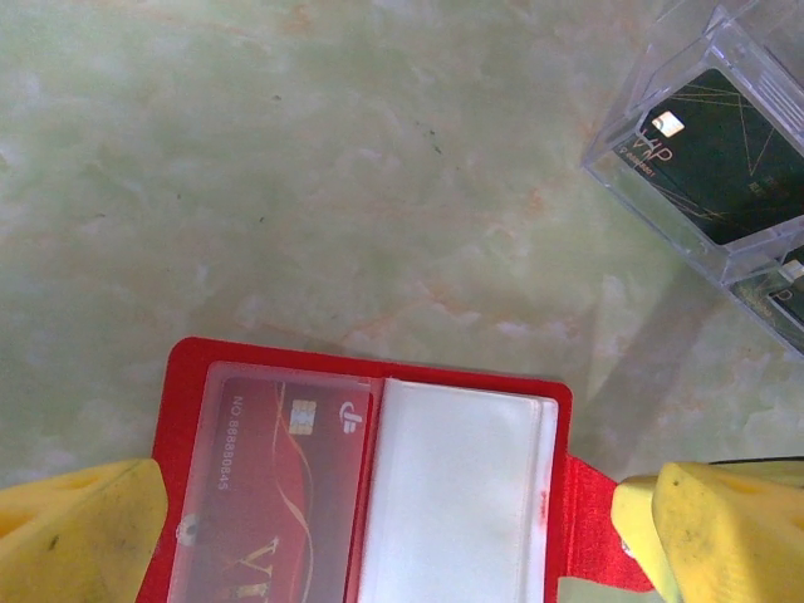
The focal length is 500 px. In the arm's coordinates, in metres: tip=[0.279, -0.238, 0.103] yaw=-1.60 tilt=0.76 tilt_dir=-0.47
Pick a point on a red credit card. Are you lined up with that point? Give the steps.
Red credit card: pixel (266, 526)
Going straight down, the gripper lands at: (322, 423)
Error right in the image ≈ -0.017 m
Error up in the image ≈ -0.033 m
Image right, in the arm's axes = (cos(yaw), sin(yaw)) = (cos(-1.60), sin(-1.60)) = (-0.029, -1.000)
Image up, in the arm's axes = (-sin(yaw), cos(yaw)) = (1.000, -0.029)
Move = error right × image right + error up × image up = -0.017 × (-0.029, -1.000) + (-0.033) × (1.000, -0.029) = (-0.033, 0.018) m
New position = tip + move = (0.279, -0.238) + (-0.033, 0.018) = (0.246, -0.220) m
Distance to move = √((-0.033)² + 0.018²) = 0.038 m
Lined up (within 0.02 m)? 0.038 ≥ 0.02, so no
